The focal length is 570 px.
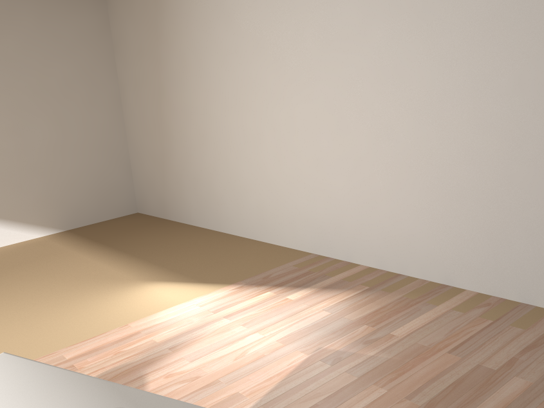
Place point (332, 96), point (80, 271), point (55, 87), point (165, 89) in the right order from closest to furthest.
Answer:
point (332, 96) → point (80, 271) → point (165, 89) → point (55, 87)

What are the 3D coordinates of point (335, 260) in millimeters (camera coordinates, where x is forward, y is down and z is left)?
(4243, 410, -472)

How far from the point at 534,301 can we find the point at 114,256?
3.50m

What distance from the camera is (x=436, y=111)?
3257 mm

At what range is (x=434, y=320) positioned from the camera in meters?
3.06

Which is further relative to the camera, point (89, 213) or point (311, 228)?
point (89, 213)

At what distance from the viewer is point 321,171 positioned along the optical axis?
418cm

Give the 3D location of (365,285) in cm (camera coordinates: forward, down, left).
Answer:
(368, 51, -60)

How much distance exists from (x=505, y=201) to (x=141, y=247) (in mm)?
3392

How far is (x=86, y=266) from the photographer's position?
4951 millimetres

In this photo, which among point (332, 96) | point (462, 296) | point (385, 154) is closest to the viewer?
point (462, 296)

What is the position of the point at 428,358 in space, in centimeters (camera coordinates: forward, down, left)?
(270, 71, -73)

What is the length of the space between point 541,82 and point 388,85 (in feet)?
3.22

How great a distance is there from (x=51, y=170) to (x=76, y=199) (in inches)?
17.1

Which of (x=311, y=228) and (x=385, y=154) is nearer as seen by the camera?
(x=385, y=154)

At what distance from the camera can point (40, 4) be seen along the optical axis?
6.04 metres

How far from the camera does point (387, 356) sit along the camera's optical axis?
9.07 feet

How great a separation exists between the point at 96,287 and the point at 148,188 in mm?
2399

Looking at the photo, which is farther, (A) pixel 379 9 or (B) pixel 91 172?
(B) pixel 91 172

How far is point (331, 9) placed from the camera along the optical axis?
3711 mm

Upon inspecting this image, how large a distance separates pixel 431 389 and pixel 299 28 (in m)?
2.61

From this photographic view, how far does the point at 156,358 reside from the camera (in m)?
3.08

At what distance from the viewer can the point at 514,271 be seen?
312 cm
